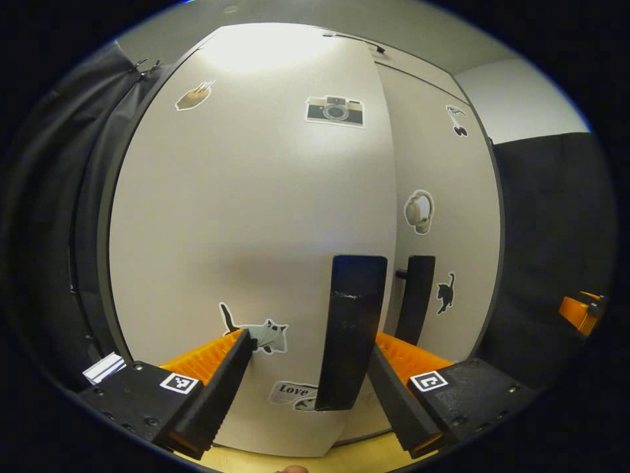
I'd like the distance from the camera to the spot at (x=325, y=163). [centimetres] about 13.3 centimetres
How far off is the spot at (x=248, y=257) from whoever took this picture (centimetres)? about 12.6 centimetres
Please tell me the depth of the spot at (x=145, y=215) as seen from the camera. [centimetres] about 12.3 centimetres
